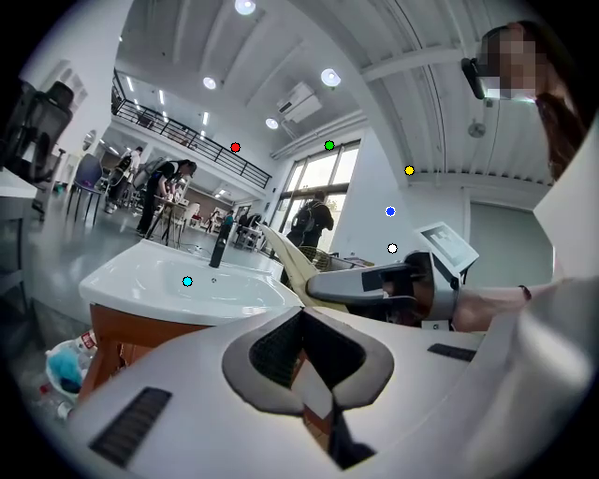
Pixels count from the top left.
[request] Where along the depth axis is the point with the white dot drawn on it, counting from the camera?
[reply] 2.08 metres
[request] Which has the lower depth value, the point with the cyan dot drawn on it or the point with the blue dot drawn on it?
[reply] The point with the cyan dot drawn on it
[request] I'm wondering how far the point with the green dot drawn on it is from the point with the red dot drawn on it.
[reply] 4.03 metres
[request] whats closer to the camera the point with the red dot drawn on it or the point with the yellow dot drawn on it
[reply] The point with the yellow dot drawn on it
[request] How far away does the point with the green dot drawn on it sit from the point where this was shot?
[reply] 4.37 metres
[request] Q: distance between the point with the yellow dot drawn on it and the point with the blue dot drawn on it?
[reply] 0.84 metres
